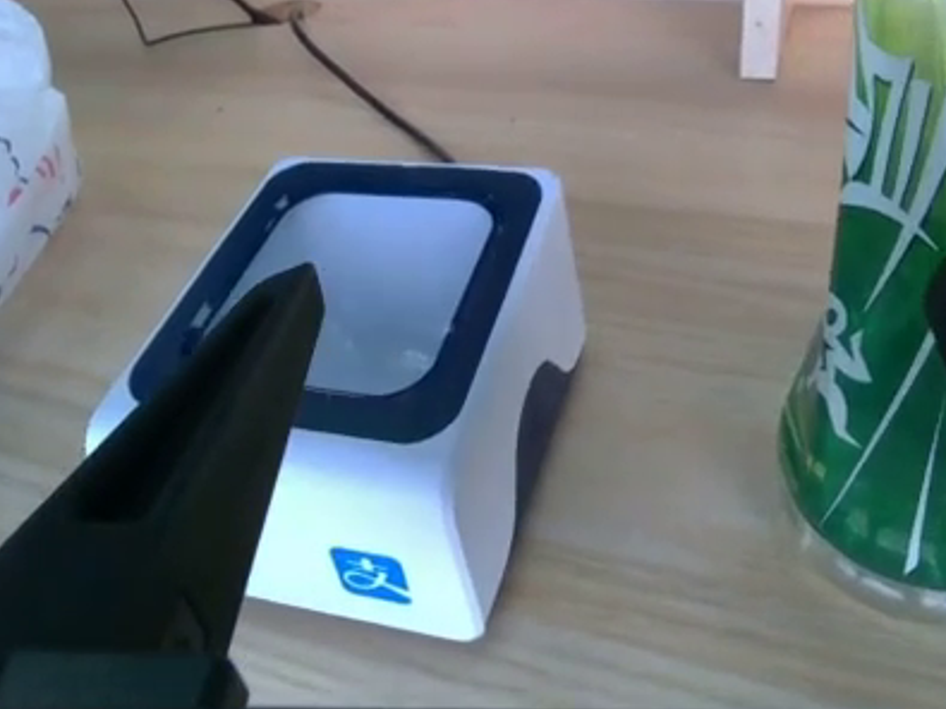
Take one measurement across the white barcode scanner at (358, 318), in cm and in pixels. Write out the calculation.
Real size ≈ 12.1 cm
Endpoints: (263, 598), (411, 165)
Size in pixels = sqrt((411 - 263)^2 + (598 - 165)^2) = 458 px
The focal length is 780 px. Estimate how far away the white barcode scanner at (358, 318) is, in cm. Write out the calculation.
Distance from the camera = focal length * real size / size in pixels = 780 * 12.1 / 458 = 20.6 cm
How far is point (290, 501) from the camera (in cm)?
16.9
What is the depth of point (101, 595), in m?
0.07
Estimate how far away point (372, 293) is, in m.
0.23
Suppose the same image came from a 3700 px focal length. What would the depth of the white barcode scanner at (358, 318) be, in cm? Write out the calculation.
Distance from the camera = focal length * real size / size in pixels = 3700 * 12.1 / 458 = 97.8 cm
